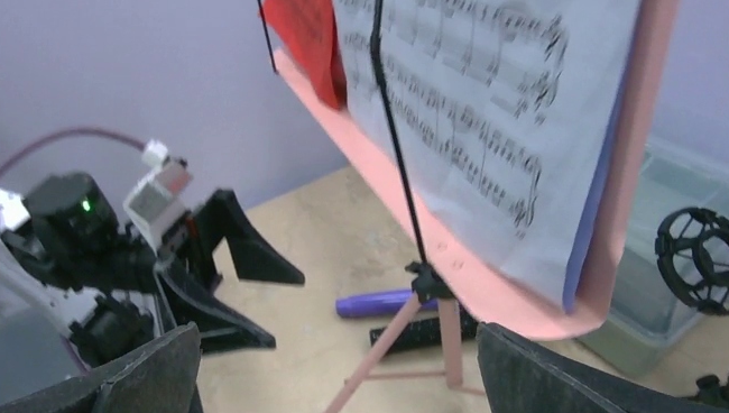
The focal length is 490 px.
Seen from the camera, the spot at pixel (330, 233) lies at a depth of 904 mm.
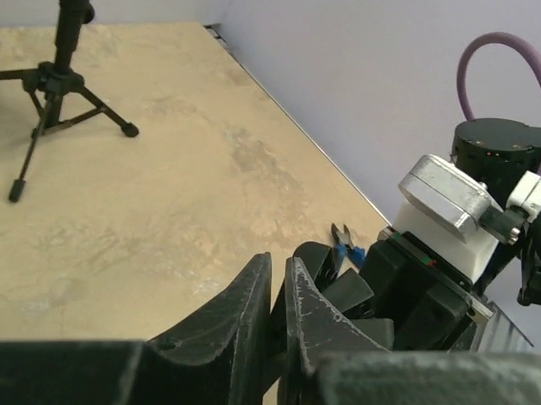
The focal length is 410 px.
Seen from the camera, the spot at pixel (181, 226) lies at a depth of 487 mm.
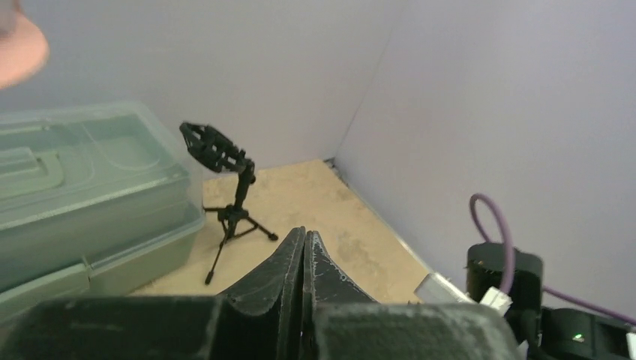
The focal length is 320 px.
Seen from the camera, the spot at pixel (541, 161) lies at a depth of 600 mm.
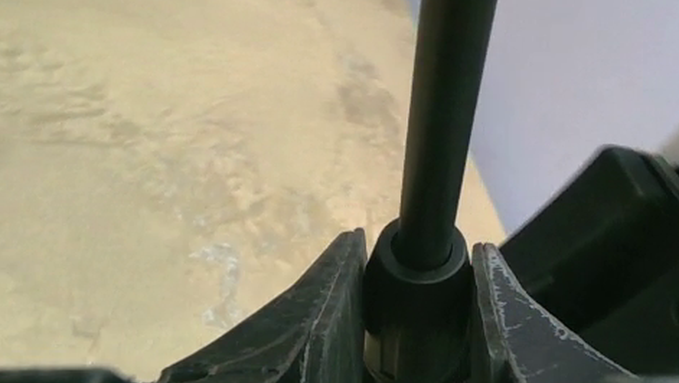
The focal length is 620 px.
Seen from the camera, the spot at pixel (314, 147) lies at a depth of 495 mm.
